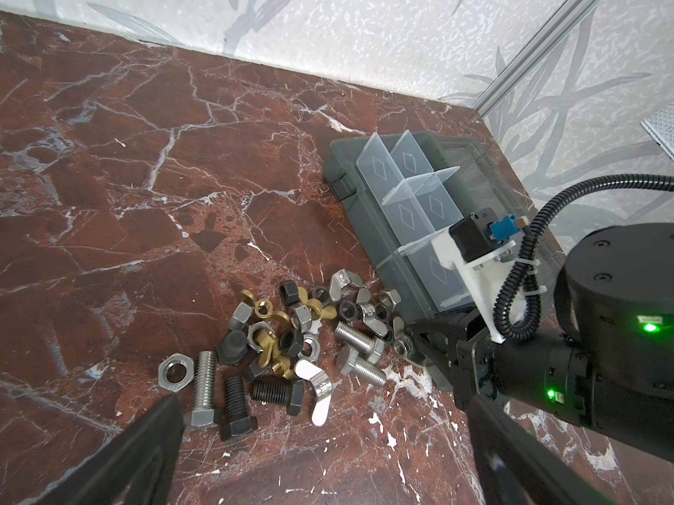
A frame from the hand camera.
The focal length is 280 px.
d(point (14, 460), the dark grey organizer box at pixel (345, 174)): 33.4cm
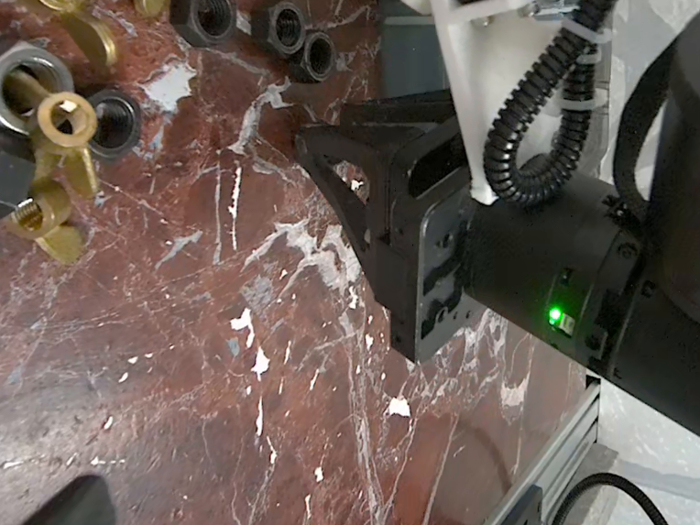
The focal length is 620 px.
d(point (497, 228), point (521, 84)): 5.2cm
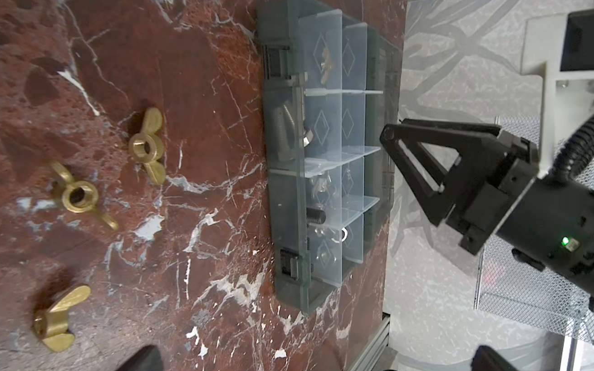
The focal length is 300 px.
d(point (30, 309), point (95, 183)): 7.1cm
